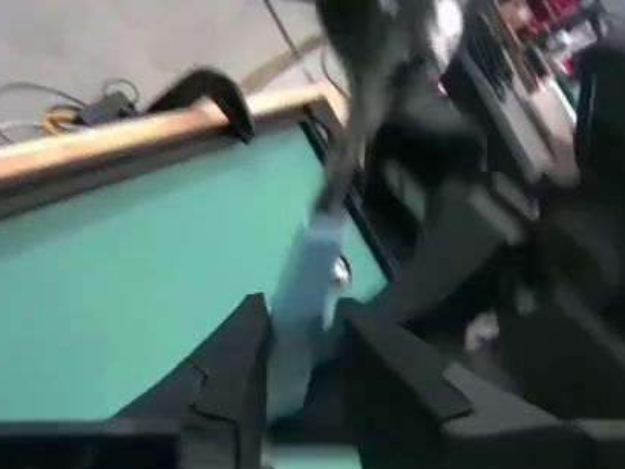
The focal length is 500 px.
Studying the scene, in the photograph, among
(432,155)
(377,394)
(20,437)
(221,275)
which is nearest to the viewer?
(20,437)

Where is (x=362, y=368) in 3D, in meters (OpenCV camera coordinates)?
(0.009, 0.024, 0.090)

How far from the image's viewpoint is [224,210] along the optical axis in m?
0.41

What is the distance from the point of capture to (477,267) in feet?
0.48

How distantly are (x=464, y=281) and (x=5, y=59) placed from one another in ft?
5.16

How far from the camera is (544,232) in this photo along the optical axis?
0.16 meters

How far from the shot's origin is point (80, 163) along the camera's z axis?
0.977 feet

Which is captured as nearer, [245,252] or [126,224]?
[126,224]

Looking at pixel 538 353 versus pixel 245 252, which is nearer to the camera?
pixel 538 353

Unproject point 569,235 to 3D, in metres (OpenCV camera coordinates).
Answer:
(0.074, 0.000, 0.153)

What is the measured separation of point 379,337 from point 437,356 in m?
0.01

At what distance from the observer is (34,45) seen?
142.5cm

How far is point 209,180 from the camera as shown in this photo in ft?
1.35

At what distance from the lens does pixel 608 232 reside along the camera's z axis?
14.8 cm

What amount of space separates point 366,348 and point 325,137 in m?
0.53

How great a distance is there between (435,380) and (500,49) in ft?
3.23

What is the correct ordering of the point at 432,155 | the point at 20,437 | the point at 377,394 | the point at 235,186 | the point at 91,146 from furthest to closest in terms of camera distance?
the point at 235,186 → the point at 91,146 → the point at 432,155 → the point at 377,394 → the point at 20,437

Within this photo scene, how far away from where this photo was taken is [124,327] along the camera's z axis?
290mm

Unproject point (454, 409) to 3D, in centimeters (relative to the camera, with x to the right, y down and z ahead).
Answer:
(1.7, 2.2, 6.3)

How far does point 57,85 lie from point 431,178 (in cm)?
154.2

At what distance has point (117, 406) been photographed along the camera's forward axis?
266 mm

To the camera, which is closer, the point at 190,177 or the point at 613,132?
the point at 613,132

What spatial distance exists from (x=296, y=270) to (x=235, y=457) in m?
0.05
